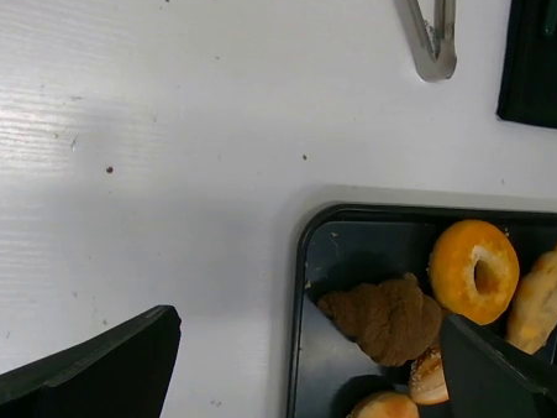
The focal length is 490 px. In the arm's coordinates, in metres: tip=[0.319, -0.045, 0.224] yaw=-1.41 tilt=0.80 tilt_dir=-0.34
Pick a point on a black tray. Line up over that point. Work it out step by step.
Black tray: at (352, 245)
Going straight down, the gripper lands at: (184, 233)
Gap right in the image ≈ 0.133 m
Gap up in the image ≈ -0.018 m
Image right, in the arm's axes = (cos(yaw), sin(yaw)) = (cos(-1.41), sin(-1.41)) = (0.160, -0.987)
Image up, in the arm's axes = (-sin(yaw), cos(yaw)) = (0.987, 0.160)
Move = gap right × image right + gap up × image up = 0.133 × (0.160, -0.987) + (-0.018) × (0.987, 0.160) = (0.004, -0.134) m
Target = tip + move = (0.319, -0.045) + (0.004, -0.134) = (0.323, -0.179) m
Length of the move = √(0.004² + (-0.134)²) = 0.134 m
Lined up already (within 0.02 m)? 0.134 ≥ 0.02, so no
